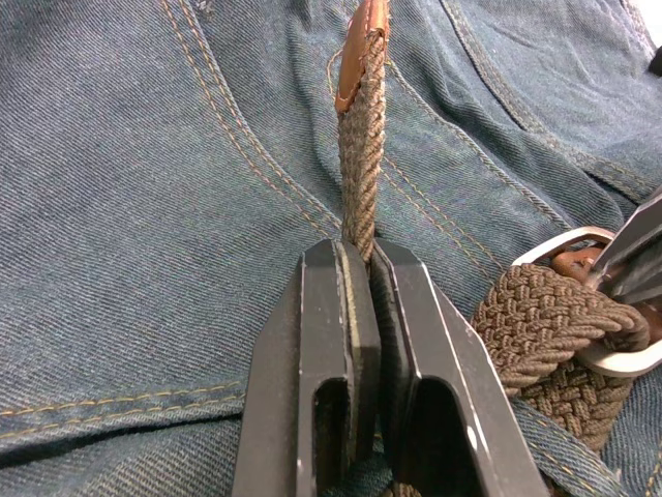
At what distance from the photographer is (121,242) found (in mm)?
100

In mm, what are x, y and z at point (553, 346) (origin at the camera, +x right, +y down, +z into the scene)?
(45, 20, 81)

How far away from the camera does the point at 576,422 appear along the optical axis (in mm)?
90

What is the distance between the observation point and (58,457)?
75mm

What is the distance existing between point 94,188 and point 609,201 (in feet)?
0.547

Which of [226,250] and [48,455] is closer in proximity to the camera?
[48,455]

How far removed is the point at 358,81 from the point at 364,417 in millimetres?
63

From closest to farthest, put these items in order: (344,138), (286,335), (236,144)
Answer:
(286,335) → (344,138) → (236,144)

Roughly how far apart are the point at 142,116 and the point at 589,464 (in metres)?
0.141

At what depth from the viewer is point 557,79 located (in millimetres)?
238

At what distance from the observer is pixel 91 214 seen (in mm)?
102

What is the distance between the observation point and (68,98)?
0.112 m

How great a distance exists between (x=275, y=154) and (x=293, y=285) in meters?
0.067

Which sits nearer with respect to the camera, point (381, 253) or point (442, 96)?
point (381, 253)

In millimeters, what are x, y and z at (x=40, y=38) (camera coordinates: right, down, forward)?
(-81, -58, 113)

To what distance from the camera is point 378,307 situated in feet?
0.235

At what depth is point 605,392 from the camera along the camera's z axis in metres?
0.093
